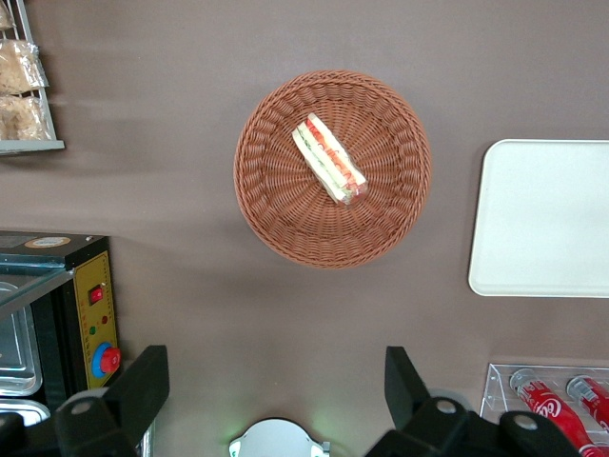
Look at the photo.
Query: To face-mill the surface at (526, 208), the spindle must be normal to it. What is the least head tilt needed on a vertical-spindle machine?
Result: 1 deg
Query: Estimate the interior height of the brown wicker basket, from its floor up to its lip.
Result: 4.9 cm
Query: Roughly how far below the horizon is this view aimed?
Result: 76 deg
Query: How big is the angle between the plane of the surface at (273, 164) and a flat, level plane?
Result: 4 deg
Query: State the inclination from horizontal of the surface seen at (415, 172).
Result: 59 deg
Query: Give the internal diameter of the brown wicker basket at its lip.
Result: 27.1 cm
